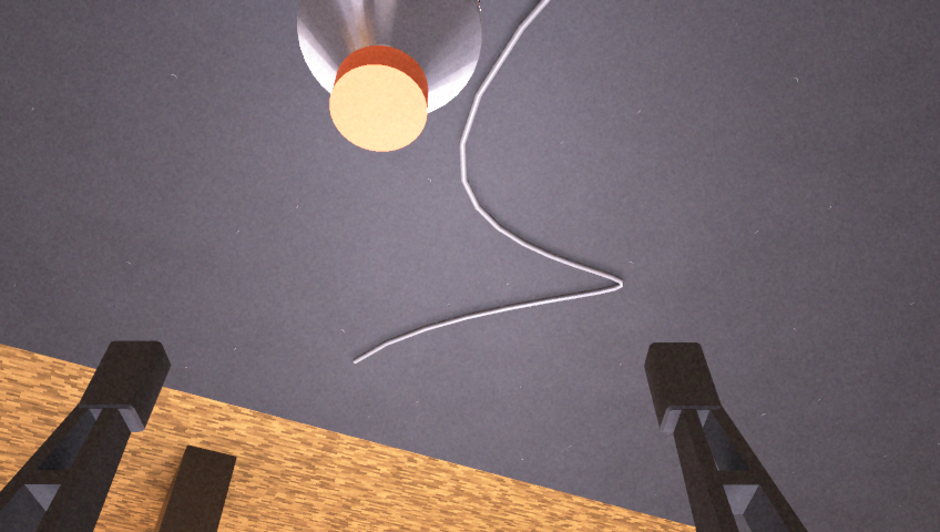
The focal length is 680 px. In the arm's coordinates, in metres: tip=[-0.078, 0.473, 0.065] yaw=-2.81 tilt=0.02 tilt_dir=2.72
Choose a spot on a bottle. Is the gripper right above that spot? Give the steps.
Bottle: at (388, 62)
Going straight down, the gripper lands at: (427, 37)
Gap right in the image ~ -0.010 m
Gap up in the image ~ 0.004 m
Image right, in the arm's axes = (cos(yaw), sin(yaw)) = (cos(-2.81), sin(-2.81)) = (-0.946, -0.326)
Image up, in the arm's axes = (-sin(yaw), cos(yaw)) = (0.326, -0.946)
Move = gap right * image right + gap up * image up = -0.010 * (-0.946, -0.326) + 0.004 * (0.326, -0.946) = (0.011, -0.001) m
Goal = tip + move = (-0.078, 0.473) + (0.011, -0.001) = (-0.067, 0.472) m
Distance to move = sqrt(0.011**2 + (-0.001)**2) = 0.011 m
Lined up (within 0.02 m)? 0.011 < 0.02, so yes
